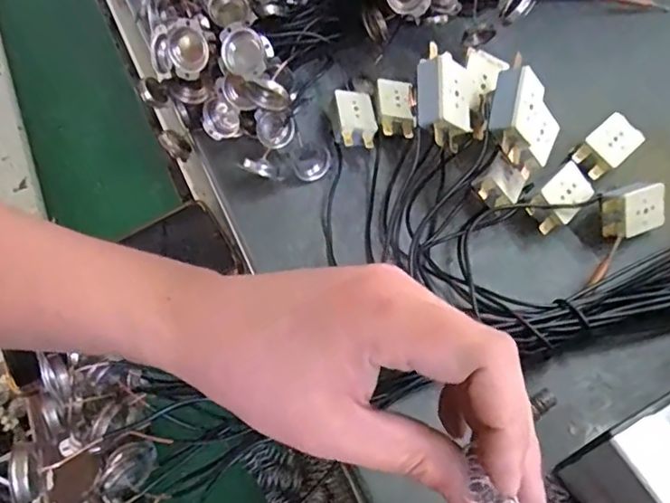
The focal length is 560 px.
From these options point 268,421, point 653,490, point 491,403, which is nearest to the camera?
point 491,403

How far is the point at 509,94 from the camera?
1.022ft

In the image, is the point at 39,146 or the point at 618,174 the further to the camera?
the point at 39,146

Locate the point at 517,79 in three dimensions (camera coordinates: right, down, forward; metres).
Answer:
(0.103, -0.097, 0.312)

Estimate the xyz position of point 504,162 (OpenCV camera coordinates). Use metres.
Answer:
(0.112, -0.059, 0.367)

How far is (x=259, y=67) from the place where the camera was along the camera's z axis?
34.6 cm

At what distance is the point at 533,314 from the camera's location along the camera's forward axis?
0.312 m

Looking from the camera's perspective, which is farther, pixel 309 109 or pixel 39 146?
pixel 39 146

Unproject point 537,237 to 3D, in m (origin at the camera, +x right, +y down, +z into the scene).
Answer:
(0.134, -0.009, 0.367)

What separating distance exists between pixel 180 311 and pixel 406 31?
323 millimetres

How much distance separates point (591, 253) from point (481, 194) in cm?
8.2

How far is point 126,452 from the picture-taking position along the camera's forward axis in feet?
1.002

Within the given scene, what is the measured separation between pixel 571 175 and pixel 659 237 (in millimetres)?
67

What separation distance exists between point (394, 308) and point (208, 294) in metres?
0.077

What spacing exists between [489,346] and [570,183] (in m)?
0.233

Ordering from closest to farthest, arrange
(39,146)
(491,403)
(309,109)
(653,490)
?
(491,403)
(653,490)
(309,109)
(39,146)

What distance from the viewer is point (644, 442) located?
0.224 meters

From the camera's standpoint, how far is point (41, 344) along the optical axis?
24.5 cm

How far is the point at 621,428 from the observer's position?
0.740 ft

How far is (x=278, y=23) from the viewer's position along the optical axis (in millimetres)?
423

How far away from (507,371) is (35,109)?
2.235 ft

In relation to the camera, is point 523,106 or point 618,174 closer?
point 523,106

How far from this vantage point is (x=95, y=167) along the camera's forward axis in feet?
2.231
